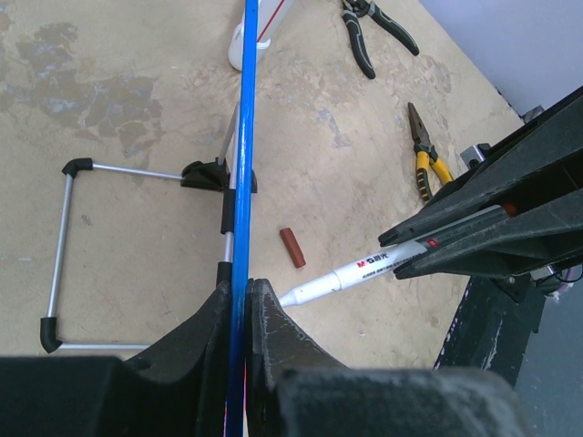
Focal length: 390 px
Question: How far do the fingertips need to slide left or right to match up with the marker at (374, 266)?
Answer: Right 5.5 centimeters.

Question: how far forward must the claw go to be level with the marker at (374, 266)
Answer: About 1.9 centimeters.

